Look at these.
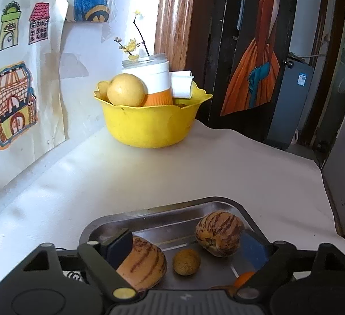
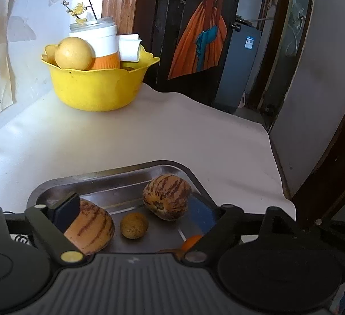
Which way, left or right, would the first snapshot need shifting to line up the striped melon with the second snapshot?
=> Left
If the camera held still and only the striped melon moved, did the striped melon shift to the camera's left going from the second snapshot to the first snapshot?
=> No
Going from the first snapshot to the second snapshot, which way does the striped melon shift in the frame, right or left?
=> Left
